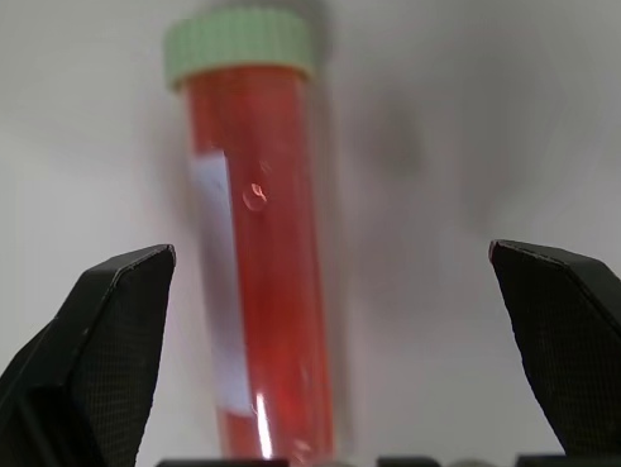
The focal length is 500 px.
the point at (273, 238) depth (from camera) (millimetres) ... 110
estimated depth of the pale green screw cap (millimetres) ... 103
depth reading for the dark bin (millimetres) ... Not visible
